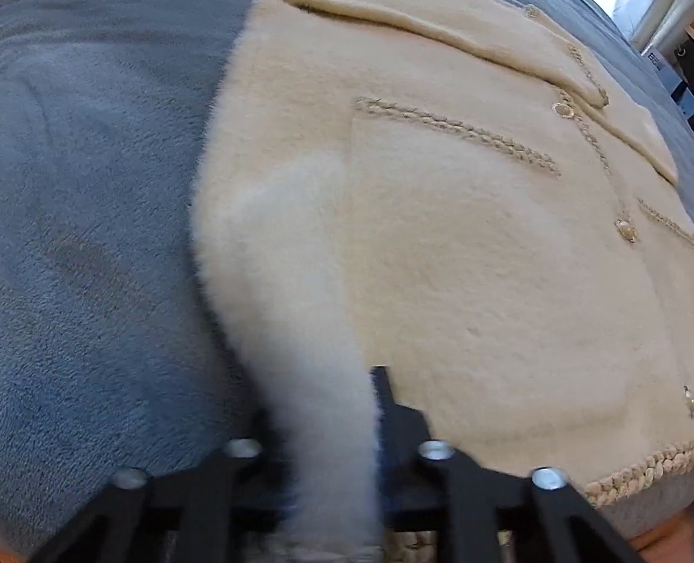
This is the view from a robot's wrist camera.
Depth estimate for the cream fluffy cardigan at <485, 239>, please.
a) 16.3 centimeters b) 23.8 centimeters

a

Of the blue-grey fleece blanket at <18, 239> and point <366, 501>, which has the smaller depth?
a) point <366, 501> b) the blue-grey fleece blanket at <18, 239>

a

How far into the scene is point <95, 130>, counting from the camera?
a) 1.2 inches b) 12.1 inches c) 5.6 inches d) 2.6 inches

c

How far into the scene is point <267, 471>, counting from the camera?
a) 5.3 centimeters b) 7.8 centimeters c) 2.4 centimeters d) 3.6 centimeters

b

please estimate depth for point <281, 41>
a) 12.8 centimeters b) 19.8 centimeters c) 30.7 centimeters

b

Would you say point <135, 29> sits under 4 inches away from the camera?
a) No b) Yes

a

